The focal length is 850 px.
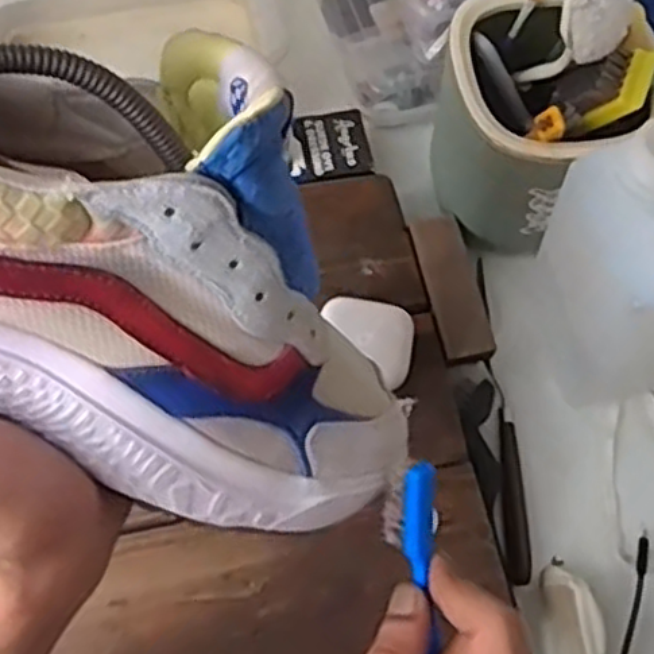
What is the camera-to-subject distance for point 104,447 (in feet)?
0.953

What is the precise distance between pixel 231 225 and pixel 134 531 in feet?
0.907

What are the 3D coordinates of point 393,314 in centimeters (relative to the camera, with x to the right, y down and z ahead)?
(3.9, -0.9, 51.0)

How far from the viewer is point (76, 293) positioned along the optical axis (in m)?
0.257

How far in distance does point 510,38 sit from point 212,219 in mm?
334

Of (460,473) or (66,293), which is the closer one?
(66,293)

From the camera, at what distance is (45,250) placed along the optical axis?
0.248 meters

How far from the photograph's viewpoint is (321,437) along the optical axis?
32.9cm

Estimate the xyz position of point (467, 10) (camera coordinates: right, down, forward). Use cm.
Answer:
(8.3, -18.9, 48.3)

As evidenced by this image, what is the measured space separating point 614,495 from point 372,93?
0.321 meters

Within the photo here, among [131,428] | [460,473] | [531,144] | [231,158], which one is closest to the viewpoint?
[231,158]

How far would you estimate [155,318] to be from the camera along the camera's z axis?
269 millimetres

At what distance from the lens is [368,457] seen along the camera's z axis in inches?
13.75

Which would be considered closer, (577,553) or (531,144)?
(531,144)

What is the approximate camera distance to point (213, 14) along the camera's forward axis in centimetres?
63.8

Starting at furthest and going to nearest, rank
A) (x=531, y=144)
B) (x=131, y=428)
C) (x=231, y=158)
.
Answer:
(x=531, y=144) → (x=131, y=428) → (x=231, y=158)

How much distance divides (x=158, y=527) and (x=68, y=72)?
0.993ft

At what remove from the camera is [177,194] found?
0.795 feet

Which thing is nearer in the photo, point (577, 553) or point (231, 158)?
point (231, 158)

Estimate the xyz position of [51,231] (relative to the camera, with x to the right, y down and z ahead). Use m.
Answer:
(-0.077, -0.028, 0.240)

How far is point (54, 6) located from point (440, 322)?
0.373 metres

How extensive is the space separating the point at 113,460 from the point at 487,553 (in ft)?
0.870

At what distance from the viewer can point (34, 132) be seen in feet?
0.894
